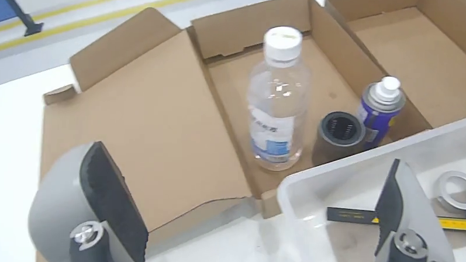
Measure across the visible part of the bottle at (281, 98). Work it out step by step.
Actual size ≈ 5.8 cm
Edge pixels: (248, 96), (307, 100)
Size in the image = √((307 − 248)² + (100 − 96)²) = 59 px
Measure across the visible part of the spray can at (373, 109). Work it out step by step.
Actual size ≈ 4.1 cm
Edge pixels: (360, 101), (392, 120)
Size in the image = √((392 − 360)² + (120 − 101)²) = 37 px
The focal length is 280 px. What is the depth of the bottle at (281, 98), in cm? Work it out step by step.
Distance = focal length × actual size / size in the image = 280 × 5.8 / 59 = 27.5 cm
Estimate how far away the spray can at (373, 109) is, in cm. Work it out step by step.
Distance = focal length × actual size / size in the image = 280 × 4.1 / 37 = 31.0 cm
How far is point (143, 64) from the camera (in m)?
0.44
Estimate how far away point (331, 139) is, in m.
0.31
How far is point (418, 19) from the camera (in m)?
0.52
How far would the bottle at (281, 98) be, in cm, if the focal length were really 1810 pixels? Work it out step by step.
Distance = focal length × actual size / size in the image = 1810 × 5.8 / 59 = 177.9 cm
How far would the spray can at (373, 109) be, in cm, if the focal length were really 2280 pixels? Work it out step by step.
Distance = focal length × actual size / size in the image = 2280 × 4.1 / 37 = 252.6 cm
